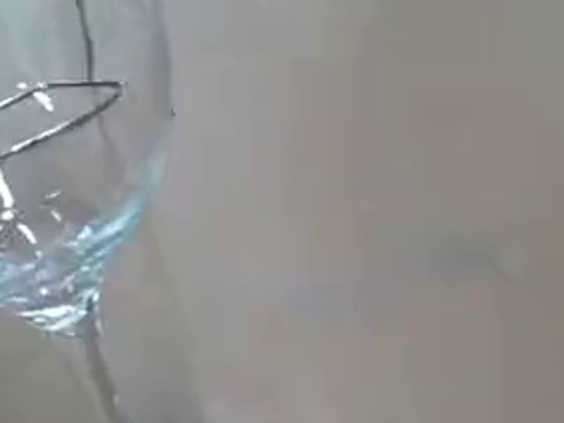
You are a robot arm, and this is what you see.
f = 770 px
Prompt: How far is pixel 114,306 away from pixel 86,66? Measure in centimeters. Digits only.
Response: 19.9

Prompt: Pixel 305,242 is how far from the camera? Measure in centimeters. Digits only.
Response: 32.9

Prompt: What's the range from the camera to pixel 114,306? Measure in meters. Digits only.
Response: 0.314

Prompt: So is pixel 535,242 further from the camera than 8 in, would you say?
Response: Yep

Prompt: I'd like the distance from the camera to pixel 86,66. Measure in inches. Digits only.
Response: 5.1

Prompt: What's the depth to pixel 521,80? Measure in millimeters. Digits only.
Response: 418

